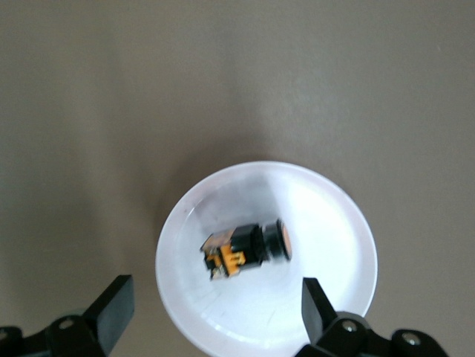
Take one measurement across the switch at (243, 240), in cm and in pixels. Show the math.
Real size ≈ 3.5 cm
Edge pixels: (240, 226), (251, 267)
Size in pixels = √((251 - 240)² + (267 - 226)²) = 42 px
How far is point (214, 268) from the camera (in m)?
0.23
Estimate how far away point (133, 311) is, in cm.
15.1
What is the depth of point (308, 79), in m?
0.23
